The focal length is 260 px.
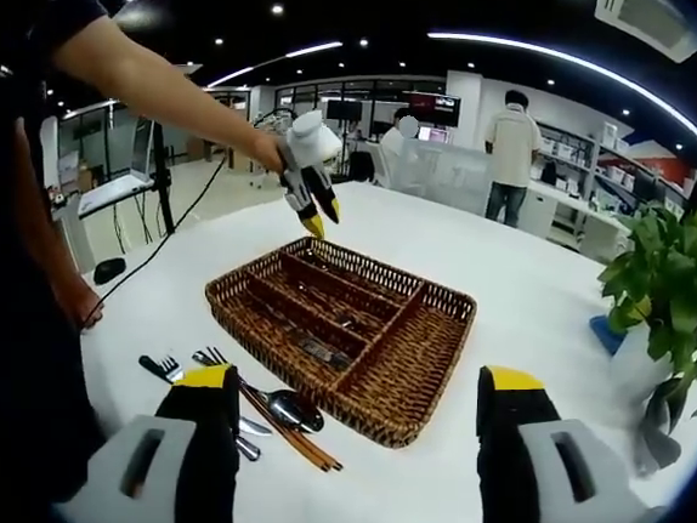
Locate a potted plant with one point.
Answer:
(670,280)

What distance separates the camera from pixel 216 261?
1.705 feet

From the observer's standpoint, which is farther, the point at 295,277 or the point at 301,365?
the point at 295,277

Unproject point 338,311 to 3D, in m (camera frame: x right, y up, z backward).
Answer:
(-0.016, -0.079, -0.404)

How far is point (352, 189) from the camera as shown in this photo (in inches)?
44.19

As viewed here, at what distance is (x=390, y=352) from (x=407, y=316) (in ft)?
0.23

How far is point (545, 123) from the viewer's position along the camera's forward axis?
295.5 cm

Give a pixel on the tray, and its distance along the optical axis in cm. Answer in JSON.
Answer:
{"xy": [429, 379], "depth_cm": 29.5}

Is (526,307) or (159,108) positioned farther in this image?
(526,307)

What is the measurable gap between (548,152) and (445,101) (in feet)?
7.87

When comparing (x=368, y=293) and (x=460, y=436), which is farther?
(x=368, y=293)

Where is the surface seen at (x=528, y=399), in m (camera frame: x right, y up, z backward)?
(0.067, -0.052, -0.068)

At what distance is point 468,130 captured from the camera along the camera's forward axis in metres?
3.84

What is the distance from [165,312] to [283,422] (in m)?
0.29

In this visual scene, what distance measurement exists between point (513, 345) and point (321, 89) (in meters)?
6.48

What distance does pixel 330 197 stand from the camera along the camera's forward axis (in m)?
0.41

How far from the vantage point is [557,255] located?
695 mm

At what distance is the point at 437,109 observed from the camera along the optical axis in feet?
8.08

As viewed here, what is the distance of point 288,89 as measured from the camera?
17.330ft
